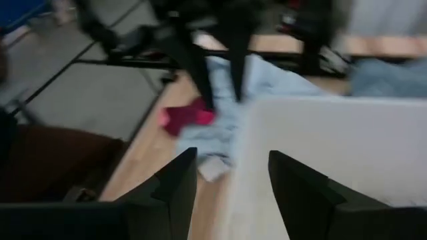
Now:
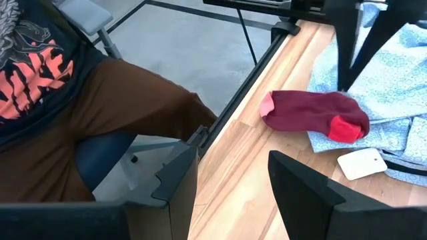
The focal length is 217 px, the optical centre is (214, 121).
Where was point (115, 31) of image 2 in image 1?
[36, 98]
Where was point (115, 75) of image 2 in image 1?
[26, 143]
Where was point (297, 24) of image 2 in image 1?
[175, 73]
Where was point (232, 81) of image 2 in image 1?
hidden
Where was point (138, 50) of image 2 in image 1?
[65, 111]
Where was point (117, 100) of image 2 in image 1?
[29, 167]
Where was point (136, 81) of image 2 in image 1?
[49, 144]
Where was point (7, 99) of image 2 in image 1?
out of view
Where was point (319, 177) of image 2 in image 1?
on the gripper
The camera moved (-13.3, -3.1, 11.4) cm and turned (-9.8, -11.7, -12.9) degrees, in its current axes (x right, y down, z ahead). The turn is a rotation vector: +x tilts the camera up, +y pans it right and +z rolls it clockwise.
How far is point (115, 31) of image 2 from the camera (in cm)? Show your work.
Same point in image 1: (36, 98)
Lens distortion: small
With the camera's turn undone = (36, 98) rotated by (9.8, 11.7, 12.9) degrees = (106, 33)
Parallax in x = 106 − 115 = -9 px, too small to triangulate
Depth ≈ 206.1 cm
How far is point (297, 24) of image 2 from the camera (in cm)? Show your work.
Same point in image 1: (175, 73)
Lens distortion: small
With the camera's turn undone = (175, 73) rotated by (9.8, 11.7, 12.9) degrees = (235, 30)
Parallax in x = 235 − 297 = -62 px
Pixels from centre = 235 − 214 = 21 px
Depth = (focal length × move right − pixels from centre × move ahead) ÷ parallax = (217 × (-13.3) − 21 × 11.4) ÷ (-62) = (-2886.1 − 239.4) ÷ (-62) = -3125.5 ÷ (-62) = 50.4 cm
